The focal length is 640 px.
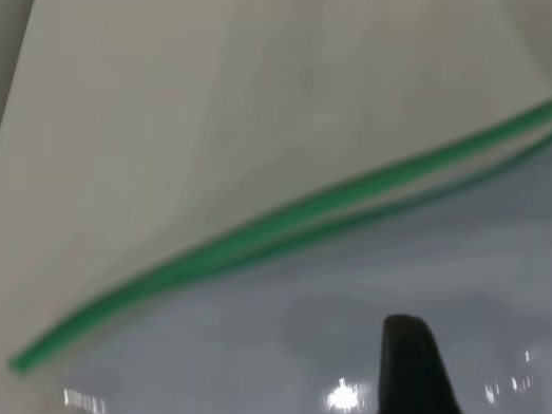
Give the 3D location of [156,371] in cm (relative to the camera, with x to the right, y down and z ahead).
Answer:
(-5.5, 7.6, 30.1)

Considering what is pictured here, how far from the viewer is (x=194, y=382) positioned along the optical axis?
0.296 m

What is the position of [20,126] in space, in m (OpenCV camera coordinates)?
(-0.132, -0.042, 0.339)

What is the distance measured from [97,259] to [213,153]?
0.078 meters

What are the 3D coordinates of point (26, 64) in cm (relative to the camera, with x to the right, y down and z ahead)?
(-12.9, -7.3, 34.0)

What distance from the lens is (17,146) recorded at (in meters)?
0.338

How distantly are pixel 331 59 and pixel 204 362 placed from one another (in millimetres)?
163

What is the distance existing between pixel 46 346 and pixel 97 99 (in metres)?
0.126

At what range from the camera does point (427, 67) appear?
1.064ft

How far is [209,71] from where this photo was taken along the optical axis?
33.4cm

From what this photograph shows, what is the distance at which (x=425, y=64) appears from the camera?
1.066 feet

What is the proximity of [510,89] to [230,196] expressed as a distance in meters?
0.144

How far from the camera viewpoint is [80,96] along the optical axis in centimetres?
33.8

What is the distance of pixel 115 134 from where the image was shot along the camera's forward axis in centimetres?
33.5

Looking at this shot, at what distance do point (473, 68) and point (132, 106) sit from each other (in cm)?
17.2

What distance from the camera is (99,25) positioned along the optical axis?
34.3cm

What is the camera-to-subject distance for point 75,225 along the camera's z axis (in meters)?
0.327
